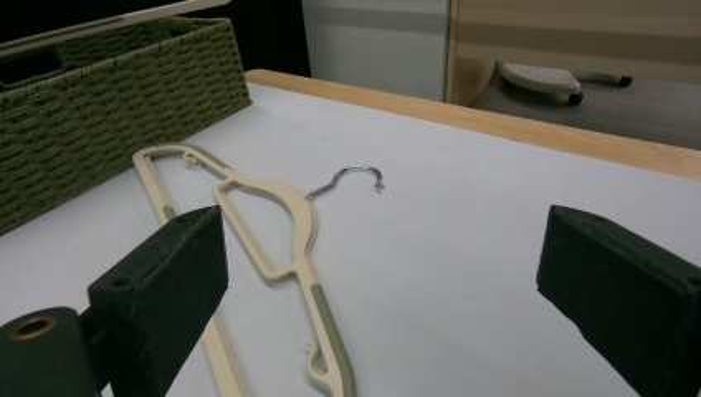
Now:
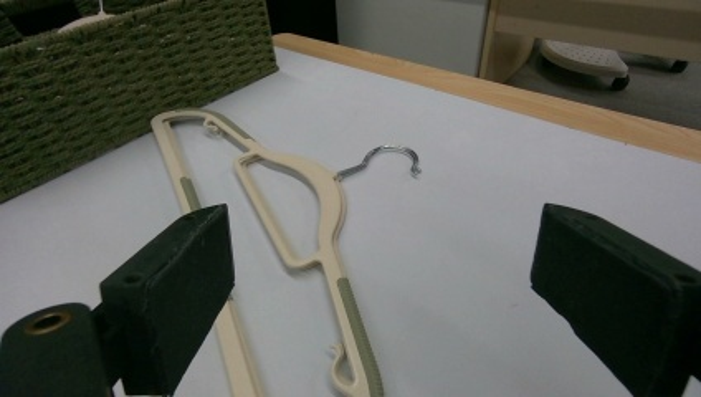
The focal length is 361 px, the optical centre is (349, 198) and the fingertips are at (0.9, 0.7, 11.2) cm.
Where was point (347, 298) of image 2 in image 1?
[320, 301]
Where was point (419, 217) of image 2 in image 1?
[384, 227]
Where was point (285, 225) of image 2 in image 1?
[262, 243]
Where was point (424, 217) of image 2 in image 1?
[388, 227]
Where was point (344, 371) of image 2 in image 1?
[319, 364]
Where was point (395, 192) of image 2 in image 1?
[363, 207]
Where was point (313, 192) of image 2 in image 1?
[287, 212]
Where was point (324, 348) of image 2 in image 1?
[301, 346]
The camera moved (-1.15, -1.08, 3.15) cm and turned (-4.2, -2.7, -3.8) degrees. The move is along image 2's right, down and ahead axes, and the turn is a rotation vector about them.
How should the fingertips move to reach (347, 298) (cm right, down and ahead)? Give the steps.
Match in image 1: (320, 301)
Lens distortion: small
Without the rotation = (320, 301) rotated by (4.2, 2.7, 3.8) degrees = (332, 271)
Shift in y = 271 − 298 = -27 px
Pixels from centre = 271 − 198 = 73 px
Depth = (focal length × move down − pixels from centre × move ahead) ÷ shift = (361 × (-1.08) − 73 × 3.15) ÷ (-27) = (-389.88 − 229.95) ÷ (-27) = -619.83 ÷ (-27) = 23.0 cm
Right of the camera = (x − centre x) × depth ÷ focal length = (347 − 349) × 23.0 ÷ 361 = -0.1 cm
Down from the camera = (y − centre y) × depth ÷ focal length = (298 − 198) × 23.0 ÷ 361 = 6.4 cm
From the fingertips = (right, down, depth) − fingertips = (-0.1, 6.4, 23.0) − (0.9, 0.7, 11.2) = (-1.0, 5.7, 11.8) cm
Between the fingers? no
